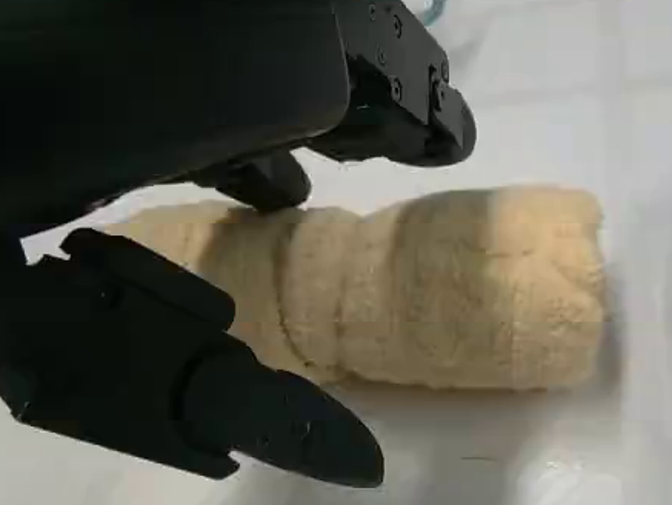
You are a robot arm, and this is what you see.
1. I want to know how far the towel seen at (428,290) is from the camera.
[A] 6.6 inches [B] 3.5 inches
[A] 6.6 inches
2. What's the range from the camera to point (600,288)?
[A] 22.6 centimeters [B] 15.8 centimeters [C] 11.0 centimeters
[B] 15.8 centimeters
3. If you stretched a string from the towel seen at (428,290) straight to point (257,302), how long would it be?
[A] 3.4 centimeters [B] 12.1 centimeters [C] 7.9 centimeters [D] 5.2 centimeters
[D] 5.2 centimeters
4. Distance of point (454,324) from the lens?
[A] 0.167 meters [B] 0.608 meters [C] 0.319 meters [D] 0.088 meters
[A] 0.167 meters
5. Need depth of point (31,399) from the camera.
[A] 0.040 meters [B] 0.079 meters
[B] 0.079 meters
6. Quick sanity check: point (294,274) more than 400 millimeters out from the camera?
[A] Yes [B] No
[B] No
